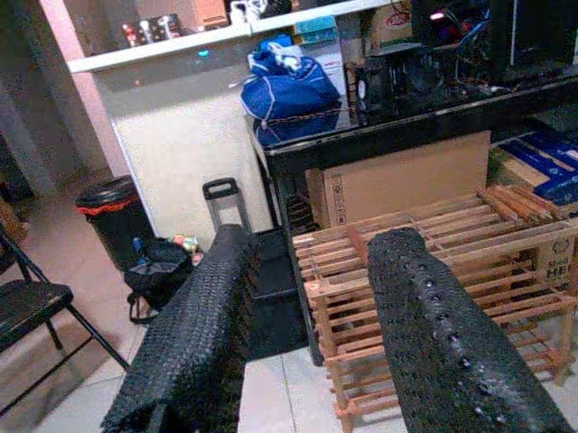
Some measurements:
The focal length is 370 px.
Give me the range from the camera to the surface at [257, 210].
Options: 4.93 m | 0.88 m | 1.57 m | 2.78 m
1.57 m
Give me the range from the camera to the surface at [178, 248].
Options: 1.45 m | 2.19 m
1.45 m
Give me the range from the camera to the surface at [554, 364].
Options: 0.82 m | 1.67 m | 0.41 m
0.82 m
Give me the range from the camera to the surface at [294, 310].
Options: 1.07 m | 0.32 m | 0.59 m
1.07 m
Give me the range from the camera to the surface at [189, 240].
Options: 1.48 m | 1.04 m | 2.10 m
1.48 m
Give me the range from the camera to the surface at [237, 50].
Options: 10.08 m | 1.36 m | 5.16 m | 2.65 m
1.36 m
